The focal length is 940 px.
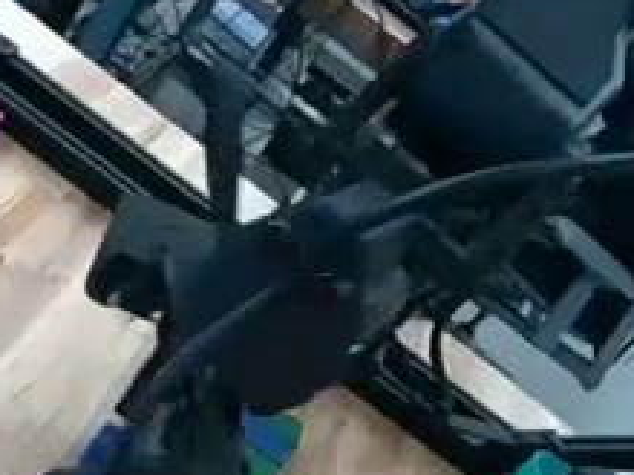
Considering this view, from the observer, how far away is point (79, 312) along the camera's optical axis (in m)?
0.558

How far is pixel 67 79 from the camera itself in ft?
2.472

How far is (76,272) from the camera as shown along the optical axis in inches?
23.05

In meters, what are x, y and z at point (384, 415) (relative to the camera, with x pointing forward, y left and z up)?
(0.685, -0.049, -0.132)

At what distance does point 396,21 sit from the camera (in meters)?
1.664

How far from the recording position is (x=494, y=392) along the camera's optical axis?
0.794m

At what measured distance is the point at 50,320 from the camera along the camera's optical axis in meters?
0.536

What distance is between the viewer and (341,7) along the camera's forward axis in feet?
5.280

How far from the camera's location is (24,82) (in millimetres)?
691

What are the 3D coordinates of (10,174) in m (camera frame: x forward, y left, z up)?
(0.621, 0.206, 0.042)

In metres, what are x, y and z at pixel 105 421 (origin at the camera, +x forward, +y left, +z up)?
(0.500, 0.117, -0.101)

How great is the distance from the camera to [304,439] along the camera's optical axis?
0.604m
